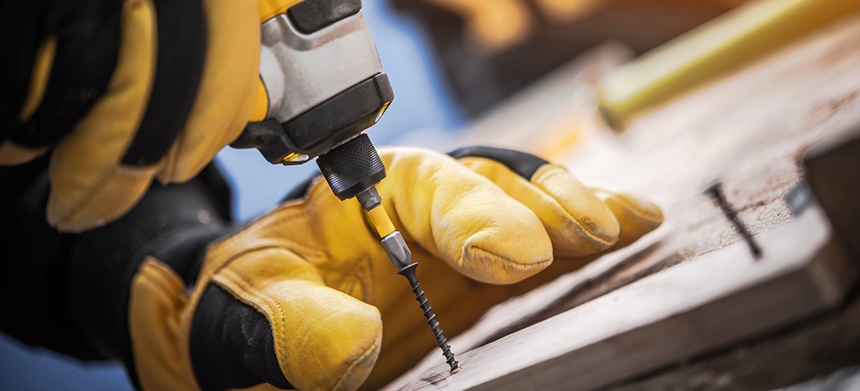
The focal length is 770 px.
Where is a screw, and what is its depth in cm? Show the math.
Position in the image: (428, 313)
Edge pixels: (406, 267), (456, 370)
Apparent size = √((456 - 406)² + (370 - 267)²) = 114 px
Physical size ≈ 4.6 cm
Depth = focal length · physical size / apparent size = 770 · 4.6 / 114 = 31.1 cm
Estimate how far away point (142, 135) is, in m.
0.267
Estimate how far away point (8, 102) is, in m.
0.242
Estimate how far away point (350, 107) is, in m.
0.299
